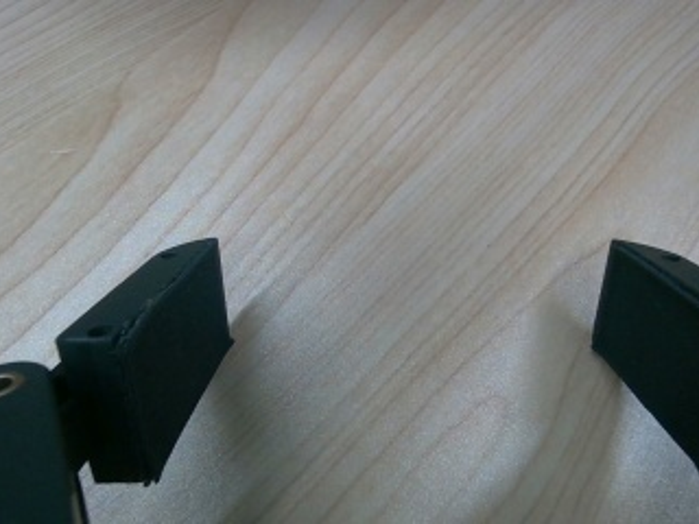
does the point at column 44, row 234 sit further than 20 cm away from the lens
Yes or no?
No.

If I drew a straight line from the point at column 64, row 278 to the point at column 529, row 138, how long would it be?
11.9 cm.

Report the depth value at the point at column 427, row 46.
14.0 cm.

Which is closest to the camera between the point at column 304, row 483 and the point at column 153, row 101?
The point at column 304, row 483.

